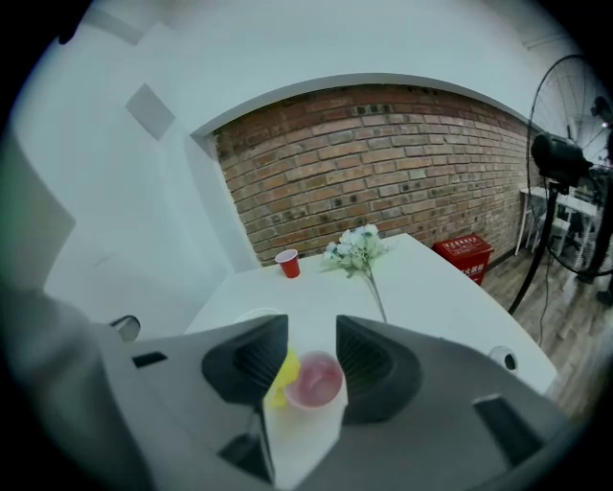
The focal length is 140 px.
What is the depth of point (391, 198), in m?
0.668
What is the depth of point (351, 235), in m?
0.409
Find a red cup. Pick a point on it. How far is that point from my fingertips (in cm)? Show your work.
Where the fingertips would meet: pixel (305, 312), depth ≈ 10.7 cm
Red cup: pixel (285, 260), depth ≈ 44.5 cm
Forward = object depth - fingertip depth = 44.5 - 10.7 = 33.8 cm
Right of the fingertips ≈ -8.1 cm
Down from the fingertips ≈ -0.2 cm
Straight-line distance = √(forward² + right² + down²) = √(33.8² + (-8.1)² + (-0.2)²) = 34.8 cm
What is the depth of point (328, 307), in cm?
31.8
